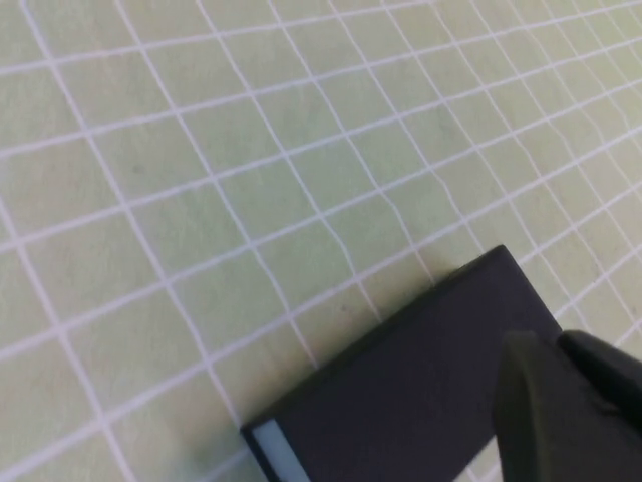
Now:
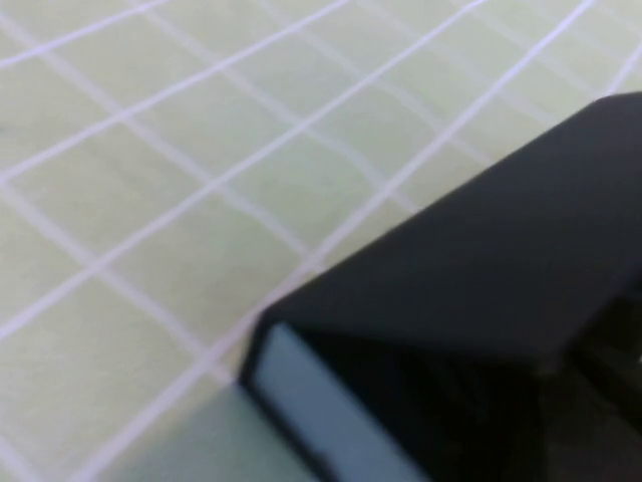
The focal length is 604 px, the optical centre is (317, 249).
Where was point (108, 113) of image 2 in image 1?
[200, 175]
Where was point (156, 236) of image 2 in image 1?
[206, 271]
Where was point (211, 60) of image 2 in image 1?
[275, 149]
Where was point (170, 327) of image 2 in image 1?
[197, 332]
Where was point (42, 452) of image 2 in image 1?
[114, 383]
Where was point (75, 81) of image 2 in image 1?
[186, 144]
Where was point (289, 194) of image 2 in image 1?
[293, 264]
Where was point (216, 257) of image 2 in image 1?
[236, 295]
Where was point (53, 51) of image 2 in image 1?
[178, 117]
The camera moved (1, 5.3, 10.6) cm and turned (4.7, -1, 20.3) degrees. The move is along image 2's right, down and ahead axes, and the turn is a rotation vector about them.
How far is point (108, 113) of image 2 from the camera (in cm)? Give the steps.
Match in image 1: (200, 175)
Lens distortion: small
Corrected for the turn = (200, 175) rotated by (-4.7, 1, -20.3) degrees = (202, 267)
Shift in y = 267 − 113 = 154 px
Pixels from centre = 267 − 249 = 18 px
Depth = (focal length × move down − pixels from centre × move ahead) ÷ shift = (604 × 5.3 − 18 × 10.6) ÷ 154 = (3201.2 − 190.8) ÷ 154 = 3010.4 ÷ 154 = 19.5 cm
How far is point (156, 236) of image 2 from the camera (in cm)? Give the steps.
Match in image 1: (206, 271)
Lens distortion: small
Corrected for the turn = (206, 271) rotated by (-4.7, 1, -20.3) degrees = (239, 355)
Shift in y = 355 − 236 = 119 px
Pixels from centre = 355 − 249 = 106 px
Depth = (focal length × move down − pixels from centre × move ahead) ÷ shift = (604 × 5.3 − 106 × 10.6) ÷ 119 = (3201.2 − 1123.6) ÷ 119 = 2077.6 ÷ 119 = 17.5 cm
